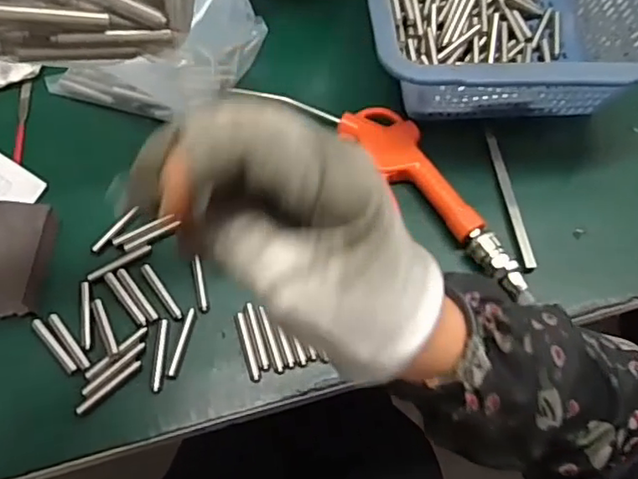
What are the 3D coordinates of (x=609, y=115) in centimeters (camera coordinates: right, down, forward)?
(25.6, -11.0, 52.2)

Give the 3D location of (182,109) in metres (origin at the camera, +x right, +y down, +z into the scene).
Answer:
(-0.113, -0.107, 0.500)

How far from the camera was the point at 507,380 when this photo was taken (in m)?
0.224

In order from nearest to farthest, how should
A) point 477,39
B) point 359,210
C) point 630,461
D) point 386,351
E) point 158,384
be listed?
point 359,210, point 386,351, point 630,461, point 158,384, point 477,39

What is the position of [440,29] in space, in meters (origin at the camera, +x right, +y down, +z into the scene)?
(0.108, -0.185, 0.528)

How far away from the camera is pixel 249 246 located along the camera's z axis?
7.23 inches

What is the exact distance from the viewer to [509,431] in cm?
23.0

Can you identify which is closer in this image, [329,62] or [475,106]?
[475,106]

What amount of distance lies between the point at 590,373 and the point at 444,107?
10.91 inches

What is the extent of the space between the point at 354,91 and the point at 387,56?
23.5cm

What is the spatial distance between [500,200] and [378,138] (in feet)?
0.359

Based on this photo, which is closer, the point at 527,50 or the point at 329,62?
the point at 527,50

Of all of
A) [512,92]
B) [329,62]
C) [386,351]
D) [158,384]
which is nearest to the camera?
[386,351]

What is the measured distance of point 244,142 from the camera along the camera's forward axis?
167 mm

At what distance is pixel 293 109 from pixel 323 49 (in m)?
0.167

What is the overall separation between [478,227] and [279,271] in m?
0.290

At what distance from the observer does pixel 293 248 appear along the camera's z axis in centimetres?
18.2

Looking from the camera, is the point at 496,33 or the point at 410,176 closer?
the point at 410,176

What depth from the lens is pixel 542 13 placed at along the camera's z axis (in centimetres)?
54.8

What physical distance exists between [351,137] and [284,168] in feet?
1.058

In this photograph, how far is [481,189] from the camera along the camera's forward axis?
495mm

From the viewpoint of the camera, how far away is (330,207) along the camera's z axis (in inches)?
6.88

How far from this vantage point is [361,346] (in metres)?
0.196
